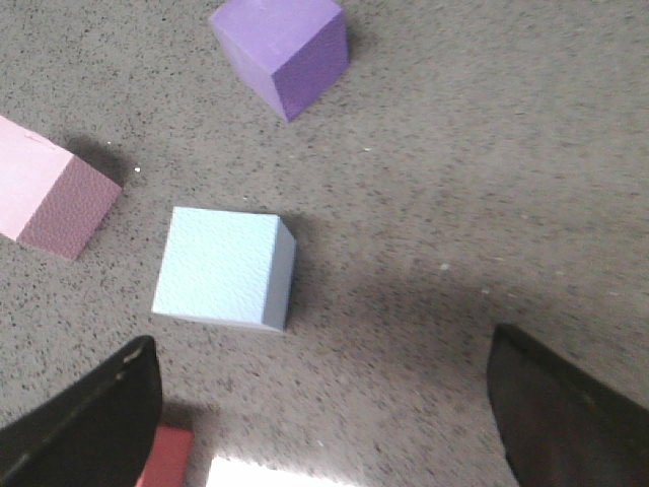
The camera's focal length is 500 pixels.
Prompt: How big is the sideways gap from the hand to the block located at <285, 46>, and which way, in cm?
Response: About 2.6 centimeters to the left, I think.

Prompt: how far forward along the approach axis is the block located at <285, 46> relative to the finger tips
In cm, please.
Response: Roughly 22.0 centimeters ahead of the tips.

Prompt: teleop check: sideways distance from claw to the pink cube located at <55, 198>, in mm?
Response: From here, 161 millimeters to the left.

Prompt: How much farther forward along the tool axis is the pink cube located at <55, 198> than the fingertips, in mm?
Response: Close to 185 millimeters.

